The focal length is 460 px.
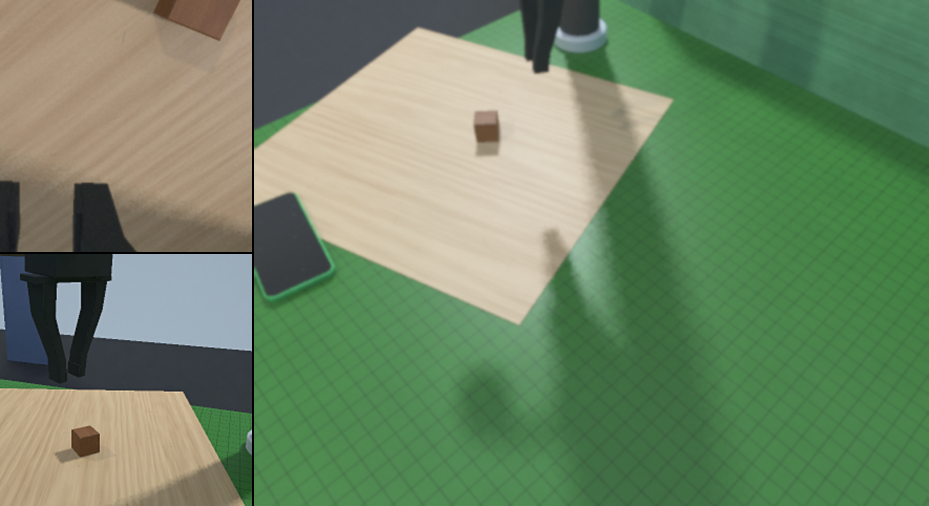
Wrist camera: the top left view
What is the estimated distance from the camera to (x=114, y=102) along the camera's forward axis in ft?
0.915

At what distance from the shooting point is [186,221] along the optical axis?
0.314 m

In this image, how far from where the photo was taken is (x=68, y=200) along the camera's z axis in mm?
297

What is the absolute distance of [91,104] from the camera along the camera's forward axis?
0.277 meters

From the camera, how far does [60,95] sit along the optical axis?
272mm
